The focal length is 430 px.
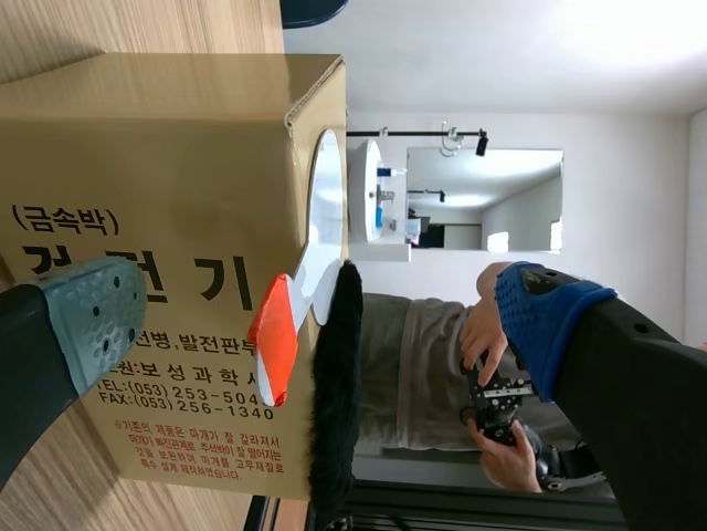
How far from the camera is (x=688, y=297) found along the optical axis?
2.180 m

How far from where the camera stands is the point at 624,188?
2.255m

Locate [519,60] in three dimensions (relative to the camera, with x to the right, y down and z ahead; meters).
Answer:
(0.665, -0.844, 1.784)

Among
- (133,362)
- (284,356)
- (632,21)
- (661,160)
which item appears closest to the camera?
(284,356)

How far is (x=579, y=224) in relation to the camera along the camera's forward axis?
2.295 m

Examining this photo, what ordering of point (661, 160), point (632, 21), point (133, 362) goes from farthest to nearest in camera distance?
point (661, 160)
point (632, 21)
point (133, 362)

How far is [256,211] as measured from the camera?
0.390 feet

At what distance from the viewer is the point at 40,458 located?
0.173 metres

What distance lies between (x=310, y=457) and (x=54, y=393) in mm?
112

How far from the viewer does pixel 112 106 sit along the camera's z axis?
11.7 cm

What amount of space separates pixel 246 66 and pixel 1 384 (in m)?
0.134

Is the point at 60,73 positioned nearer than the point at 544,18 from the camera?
Yes

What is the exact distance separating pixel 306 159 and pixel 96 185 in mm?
59

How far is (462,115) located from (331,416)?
2.430 metres

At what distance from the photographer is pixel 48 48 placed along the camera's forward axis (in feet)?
0.558

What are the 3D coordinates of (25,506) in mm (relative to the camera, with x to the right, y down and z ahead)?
(-131, 95, 167)

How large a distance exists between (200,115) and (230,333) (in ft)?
0.234

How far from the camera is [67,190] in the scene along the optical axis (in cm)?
12.2

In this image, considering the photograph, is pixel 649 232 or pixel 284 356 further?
pixel 649 232

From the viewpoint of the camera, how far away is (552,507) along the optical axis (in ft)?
2.389

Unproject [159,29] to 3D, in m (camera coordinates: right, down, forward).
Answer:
(-0.115, -0.133, 0.244)

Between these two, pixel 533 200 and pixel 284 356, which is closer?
pixel 284 356

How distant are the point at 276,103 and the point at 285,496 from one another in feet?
0.546
